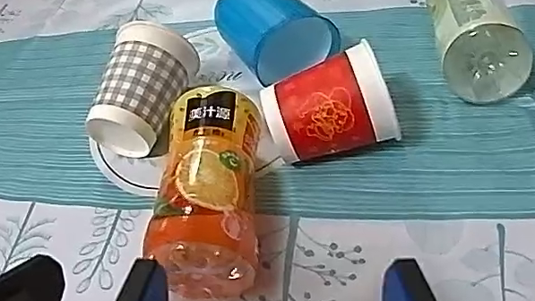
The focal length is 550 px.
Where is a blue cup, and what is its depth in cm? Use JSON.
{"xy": [260, 19], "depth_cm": 40.7}
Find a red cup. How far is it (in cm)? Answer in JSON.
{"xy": [334, 107], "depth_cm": 33.3}
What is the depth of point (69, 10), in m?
0.613
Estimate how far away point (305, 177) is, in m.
0.362
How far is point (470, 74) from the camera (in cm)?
36.2
